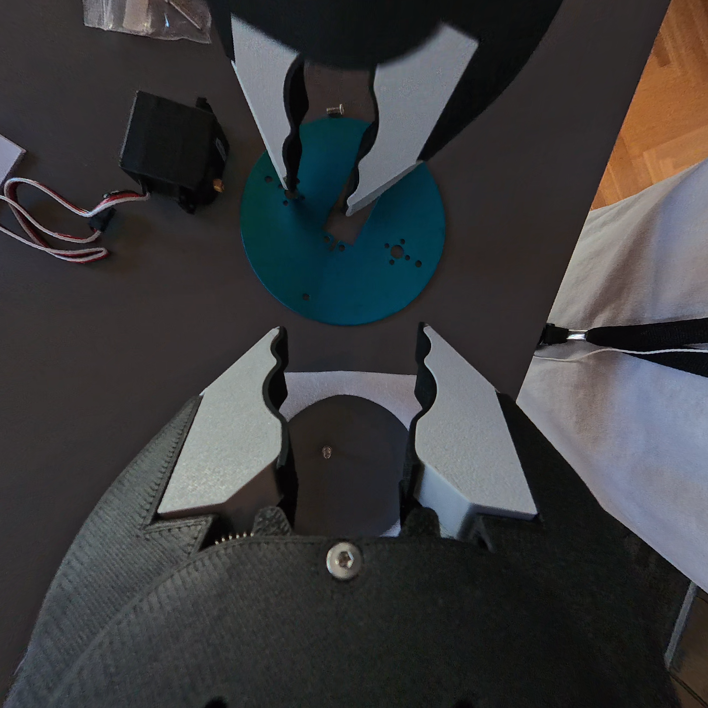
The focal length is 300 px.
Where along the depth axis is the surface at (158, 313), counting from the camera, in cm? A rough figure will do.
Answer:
About 17 centimetres
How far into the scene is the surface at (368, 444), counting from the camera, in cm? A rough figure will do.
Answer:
About 18 centimetres
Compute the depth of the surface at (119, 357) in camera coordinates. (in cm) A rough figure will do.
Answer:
About 17 centimetres
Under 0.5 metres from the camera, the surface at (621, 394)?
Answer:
Yes
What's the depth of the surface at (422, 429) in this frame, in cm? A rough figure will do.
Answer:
About 8 centimetres
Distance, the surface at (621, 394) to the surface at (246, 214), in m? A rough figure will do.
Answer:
About 0.28 metres
